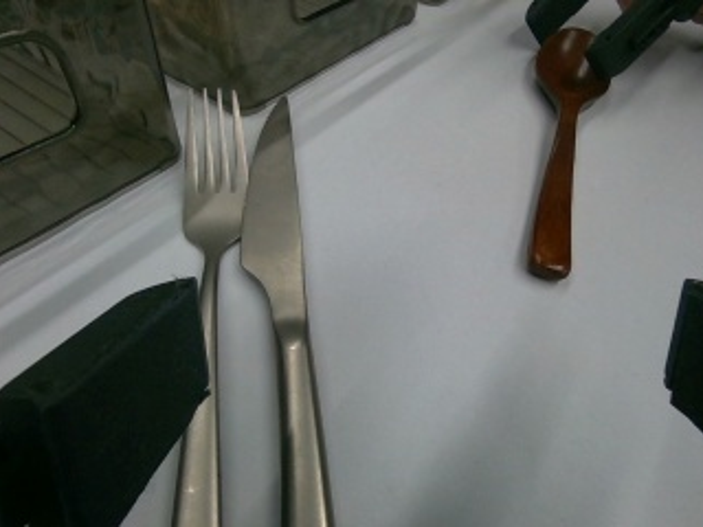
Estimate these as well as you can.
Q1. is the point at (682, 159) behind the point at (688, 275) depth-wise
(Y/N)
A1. Y

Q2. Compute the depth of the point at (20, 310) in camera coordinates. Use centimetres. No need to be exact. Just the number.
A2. 15

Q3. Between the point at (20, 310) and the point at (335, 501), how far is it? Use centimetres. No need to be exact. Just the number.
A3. 11

